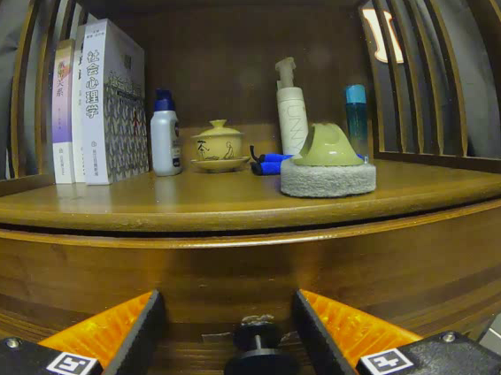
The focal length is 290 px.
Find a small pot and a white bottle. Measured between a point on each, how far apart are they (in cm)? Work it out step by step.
Small pot: at (216, 141), depth ≈ 40.0 cm
White bottle: at (291, 100), depth ≈ 43.7 cm
Difference across the image ≈ 14.2 cm
Depth difference = 43.7 - 40.0 = 3.7 cm
Total distance = √(difference across the image² + depth difference²) = √(14.2² + 3.7²) = 14.7 cm
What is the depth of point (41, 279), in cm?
14.8
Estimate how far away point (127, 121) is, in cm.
41.0
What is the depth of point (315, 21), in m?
0.494
